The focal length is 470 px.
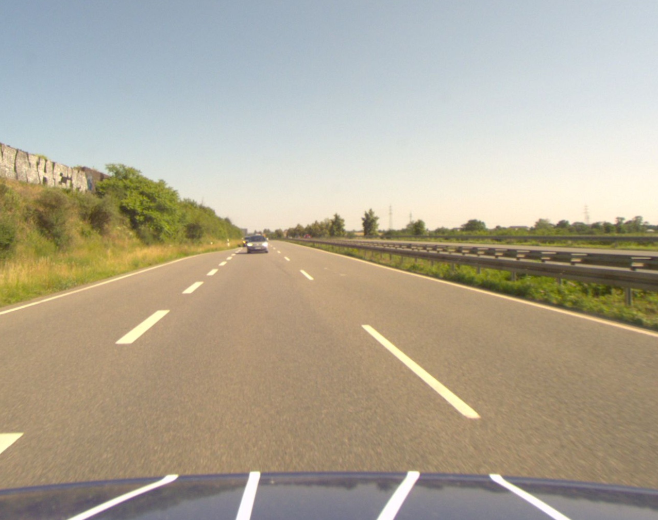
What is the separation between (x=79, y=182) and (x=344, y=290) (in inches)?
1263

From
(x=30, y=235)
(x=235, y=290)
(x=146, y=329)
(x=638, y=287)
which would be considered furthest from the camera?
(x=30, y=235)

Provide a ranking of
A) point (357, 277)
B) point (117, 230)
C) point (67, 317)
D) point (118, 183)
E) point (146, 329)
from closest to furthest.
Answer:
point (146, 329)
point (67, 317)
point (357, 277)
point (117, 230)
point (118, 183)

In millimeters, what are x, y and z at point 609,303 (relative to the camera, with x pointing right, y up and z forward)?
(5478, -841, 10560)

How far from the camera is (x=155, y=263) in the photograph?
2646cm

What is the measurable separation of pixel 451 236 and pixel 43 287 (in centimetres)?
4818

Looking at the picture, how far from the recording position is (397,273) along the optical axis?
1843 centimetres

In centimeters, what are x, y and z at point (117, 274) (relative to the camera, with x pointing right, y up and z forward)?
(-950, -66, 1960)

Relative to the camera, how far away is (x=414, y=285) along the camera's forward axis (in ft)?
46.8

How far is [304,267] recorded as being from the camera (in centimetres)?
2180

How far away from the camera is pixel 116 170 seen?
41513 millimetres

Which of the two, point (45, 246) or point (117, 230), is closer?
point (45, 246)

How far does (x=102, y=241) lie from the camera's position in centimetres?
2828

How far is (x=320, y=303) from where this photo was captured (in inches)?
426

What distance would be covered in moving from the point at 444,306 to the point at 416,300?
1.02 metres

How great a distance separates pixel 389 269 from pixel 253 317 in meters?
11.4

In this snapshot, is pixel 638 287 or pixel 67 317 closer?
pixel 638 287

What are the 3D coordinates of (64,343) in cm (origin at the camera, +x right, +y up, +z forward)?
(-436, -137, 713)

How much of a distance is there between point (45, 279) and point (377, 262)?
52.2 ft

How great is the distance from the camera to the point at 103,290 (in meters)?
14.6

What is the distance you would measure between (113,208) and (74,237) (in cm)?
781

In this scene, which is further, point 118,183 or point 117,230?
point 118,183

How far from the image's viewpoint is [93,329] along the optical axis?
8.28 m
